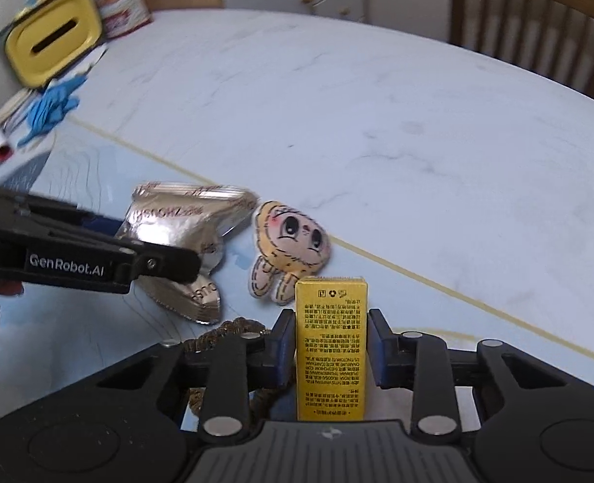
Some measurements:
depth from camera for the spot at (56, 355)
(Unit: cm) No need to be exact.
22
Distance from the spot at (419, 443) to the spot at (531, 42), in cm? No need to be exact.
103
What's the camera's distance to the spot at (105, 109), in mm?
403
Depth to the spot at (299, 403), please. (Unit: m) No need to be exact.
0.13
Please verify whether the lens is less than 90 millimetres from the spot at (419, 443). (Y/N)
Y
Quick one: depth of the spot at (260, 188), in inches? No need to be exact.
11
